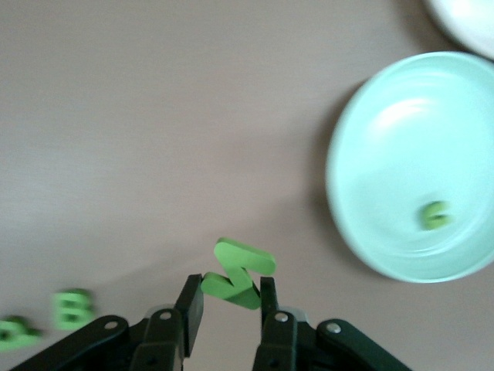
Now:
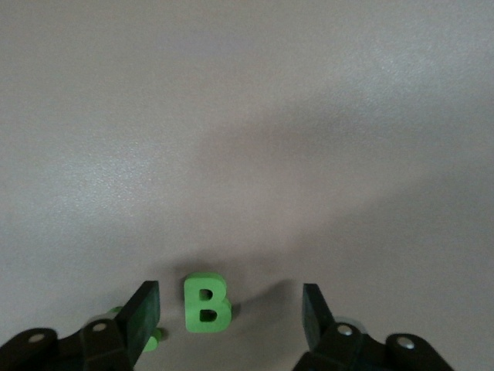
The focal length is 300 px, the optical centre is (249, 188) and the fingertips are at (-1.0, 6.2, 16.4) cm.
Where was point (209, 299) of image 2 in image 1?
[71, 307]
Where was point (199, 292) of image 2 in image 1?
[64, 302]
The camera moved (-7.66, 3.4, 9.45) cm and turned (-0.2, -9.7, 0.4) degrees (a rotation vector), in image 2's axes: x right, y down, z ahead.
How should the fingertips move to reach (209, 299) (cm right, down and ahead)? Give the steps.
In image 1: (71, 307)
Lens distortion: small
Without the rotation = (71, 307) rotated by (0.2, 9.7, -0.4) degrees = (135, 297)
Disparity in x = 135 - 209 = -74 px
Pixels from centre = 135 - 249 = -114 px
Depth = (focal length * move right - pixels from centre * move ahead) / disparity = (300 * (-7.66) - (-114) * 9.45) / (-74) = (-2298 - (-1077.3)) / (-74) = -1220.7 / (-74) = 16.5 cm
Right of the camera = (x - centre x) * depth / focal length = (209 - 249) * 16.5 / 300 = -2.2 cm
Down from the camera = (y - centre y) * depth / focal length = (299 - 188) * 16.5 / 300 = 6.1 cm
Offset = (right, down, depth) - fingertips = (-2.2, 6.1, 16.5) - (-1.0, 6.2, 16.4) = (-1.2, -0.1, 0.1) cm
Between the fingers? yes
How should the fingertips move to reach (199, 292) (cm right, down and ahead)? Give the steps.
In image 1: (64, 302)
Lens distortion: small
Without the rotation = (64, 302) rotated by (0.2, 9.7, -0.4) degrees = (129, 293)
Disparity in x = 129 - 199 = -70 px
Pixels from centre = 129 - 249 = -120 px
Depth = (focal length * move right - pixels from centre * move ahead) / disparity = (300 * (-7.66) - (-120) * 9.45) / (-70) = (-2298 - (-1134)) / (-70) = -1164 / (-70) = 16.6 cm
Right of the camera = (x - centre x) * depth / focal length = (199 - 249) * 16.6 / 300 = -2.8 cm
Down from the camera = (y - centre y) * depth / focal length = (292 - 188) * 16.6 / 300 = 5.8 cm
Offset = (right, down, depth) - fingertips = (-2.8, 5.8, 16.6) - (-1.0, 6.2, 16.4) = (-1.8, -0.4, 0.2) cm
Between the fingers? yes
